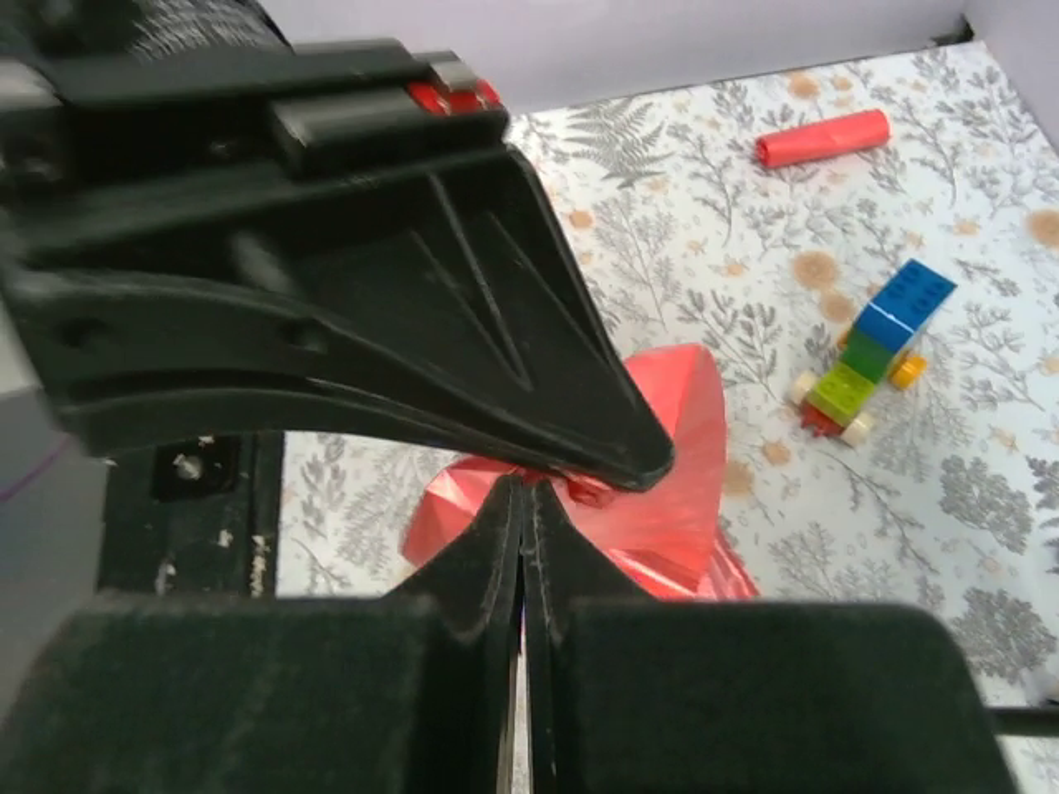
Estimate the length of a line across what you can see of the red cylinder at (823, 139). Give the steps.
True size ≈ 12.3 cm
Opposite edges: (756, 155), (888, 124)
Apparent size = √((888 - 756)² + (155 - 124)²) = 136 px
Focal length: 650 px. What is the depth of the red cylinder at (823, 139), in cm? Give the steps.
Distance from the camera = focal length × true size / apparent size = 650 × 12.3 / 136 = 58.8 cm
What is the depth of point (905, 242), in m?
0.555
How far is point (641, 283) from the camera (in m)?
0.565
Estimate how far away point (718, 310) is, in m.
0.546
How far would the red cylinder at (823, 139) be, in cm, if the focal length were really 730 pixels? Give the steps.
Distance from the camera = focal length × true size / apparent size = 730 × 12.3 / 136 = 66.0 cm
